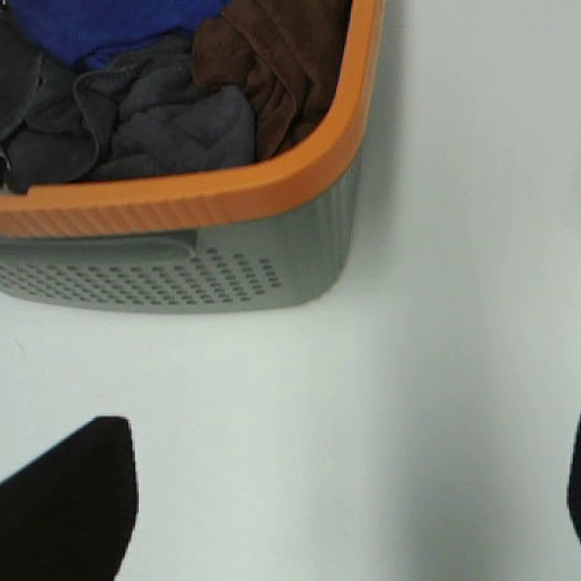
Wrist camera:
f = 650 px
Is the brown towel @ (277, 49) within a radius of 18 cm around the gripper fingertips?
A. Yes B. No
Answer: B
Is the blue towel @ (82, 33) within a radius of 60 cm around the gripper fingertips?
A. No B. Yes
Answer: B
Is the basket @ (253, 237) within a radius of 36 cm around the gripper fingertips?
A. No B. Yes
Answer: B
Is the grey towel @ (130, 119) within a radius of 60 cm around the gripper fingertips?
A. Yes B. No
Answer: A
